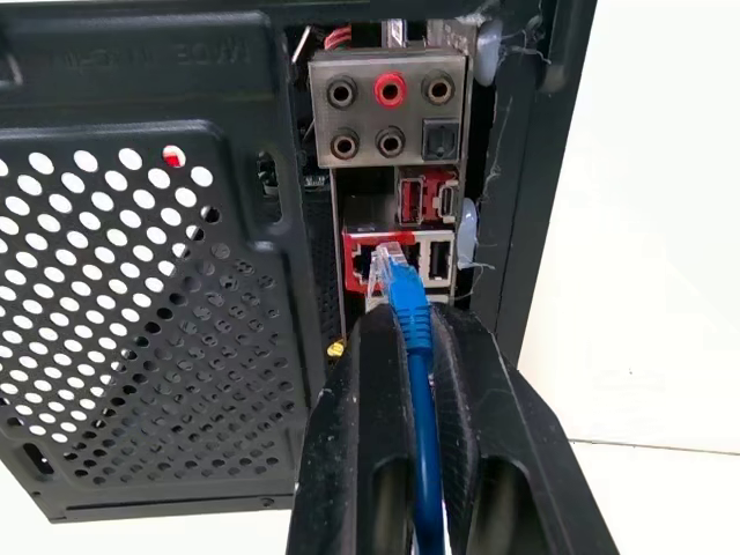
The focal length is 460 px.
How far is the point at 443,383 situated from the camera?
0.245ft

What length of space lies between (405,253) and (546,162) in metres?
0.05

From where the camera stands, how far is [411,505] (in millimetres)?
62

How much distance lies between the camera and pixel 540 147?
4.52 inches

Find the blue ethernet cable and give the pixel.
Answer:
(411, 309)

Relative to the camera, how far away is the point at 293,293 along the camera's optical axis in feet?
0.45

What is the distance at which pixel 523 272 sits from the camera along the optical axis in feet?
0.45

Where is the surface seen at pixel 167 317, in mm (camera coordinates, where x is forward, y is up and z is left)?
(138, -12, 60)

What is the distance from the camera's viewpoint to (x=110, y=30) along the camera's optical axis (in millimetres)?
91

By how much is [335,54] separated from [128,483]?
0.18 meters

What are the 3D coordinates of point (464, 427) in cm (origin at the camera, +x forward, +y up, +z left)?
(6.3, -2.1, -1.4)

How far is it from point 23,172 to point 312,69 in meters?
0.07

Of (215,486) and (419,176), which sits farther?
(215,486)

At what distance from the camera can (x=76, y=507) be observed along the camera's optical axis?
0.19 metres

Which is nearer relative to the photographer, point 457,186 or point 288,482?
point 457,186

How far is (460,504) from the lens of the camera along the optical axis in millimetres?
64

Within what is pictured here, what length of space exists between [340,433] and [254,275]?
0.08 metres

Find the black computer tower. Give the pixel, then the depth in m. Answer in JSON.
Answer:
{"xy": [150, 230], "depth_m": 0.120}

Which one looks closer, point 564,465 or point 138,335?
point 564,465
